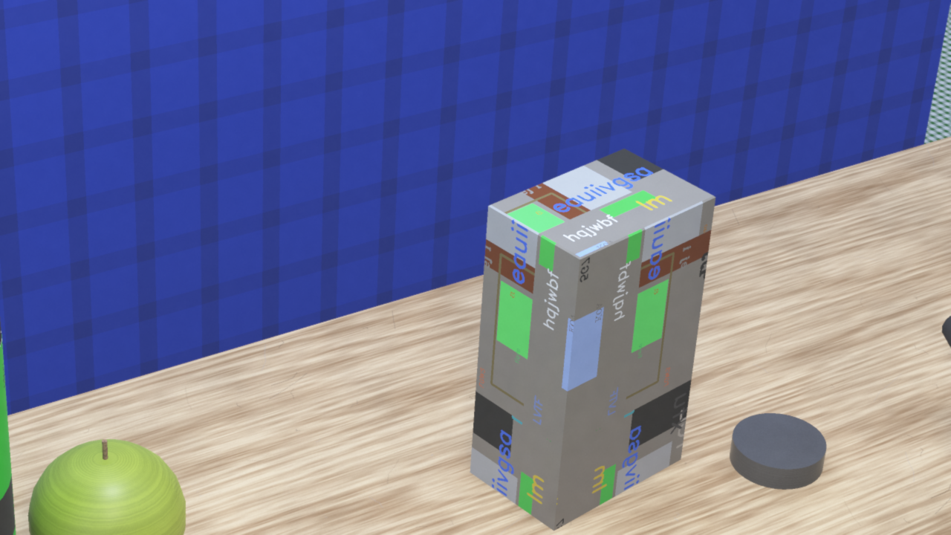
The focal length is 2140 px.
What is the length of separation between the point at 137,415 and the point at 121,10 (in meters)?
0.332

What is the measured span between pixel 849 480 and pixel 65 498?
41.5 centimetres

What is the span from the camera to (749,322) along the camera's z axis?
4.144ft

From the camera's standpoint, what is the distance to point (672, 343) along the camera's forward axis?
1.088 meters

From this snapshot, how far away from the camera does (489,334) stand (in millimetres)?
1071

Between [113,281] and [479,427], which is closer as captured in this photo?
[479,427]

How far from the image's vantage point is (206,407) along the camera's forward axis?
3.807ft

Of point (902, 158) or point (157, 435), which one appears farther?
point (902, 158)

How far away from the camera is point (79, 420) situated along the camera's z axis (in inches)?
45.01

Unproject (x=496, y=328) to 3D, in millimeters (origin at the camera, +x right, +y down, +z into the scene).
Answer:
(11, 31, 1065)

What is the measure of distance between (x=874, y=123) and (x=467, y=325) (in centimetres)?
71.0

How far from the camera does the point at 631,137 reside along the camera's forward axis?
66.34 inches

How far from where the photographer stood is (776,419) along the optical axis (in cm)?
115.7

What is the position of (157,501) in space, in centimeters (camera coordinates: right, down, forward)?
(-14.9, 10.9, 99.9)

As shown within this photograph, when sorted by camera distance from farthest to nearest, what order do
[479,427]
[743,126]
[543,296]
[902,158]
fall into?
[743,126] > [902,158] > [479,427] > [543,296]

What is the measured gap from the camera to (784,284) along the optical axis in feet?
4.272

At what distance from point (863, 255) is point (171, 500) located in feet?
1.705

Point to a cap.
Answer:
(778, 451)
